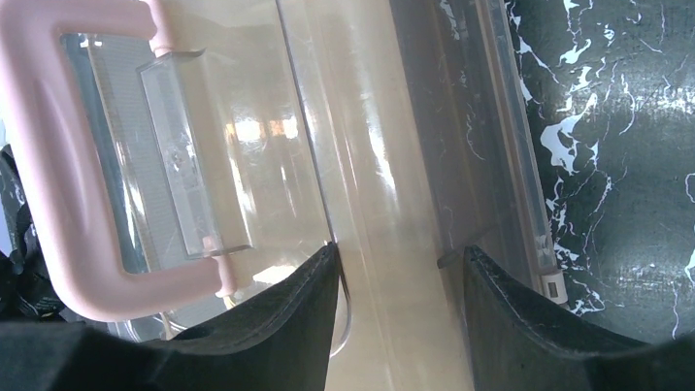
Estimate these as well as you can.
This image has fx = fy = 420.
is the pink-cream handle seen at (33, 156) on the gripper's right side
No.
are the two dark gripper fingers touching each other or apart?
apart
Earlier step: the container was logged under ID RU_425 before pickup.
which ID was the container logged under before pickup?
The container was logged under ID RU_425.
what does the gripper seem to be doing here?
handling a clear plastic container
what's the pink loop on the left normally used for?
carrying or lifting by hand
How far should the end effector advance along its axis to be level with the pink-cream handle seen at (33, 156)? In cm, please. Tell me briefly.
3.1 centimetres ahead.
